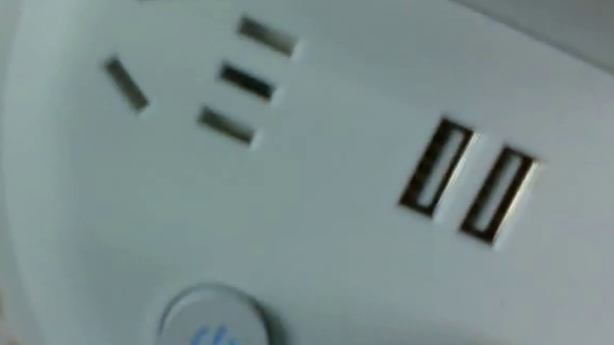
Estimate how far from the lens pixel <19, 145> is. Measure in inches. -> Looks like 5.0 inches.
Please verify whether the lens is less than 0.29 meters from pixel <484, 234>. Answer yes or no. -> yes
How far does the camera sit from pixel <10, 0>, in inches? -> That's 4.9 inches.
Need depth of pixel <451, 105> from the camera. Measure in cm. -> I'd estimate 12.6 centimeters.
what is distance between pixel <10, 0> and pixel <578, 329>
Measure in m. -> Approximately 0.088 meters.
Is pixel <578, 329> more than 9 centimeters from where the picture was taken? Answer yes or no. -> yes
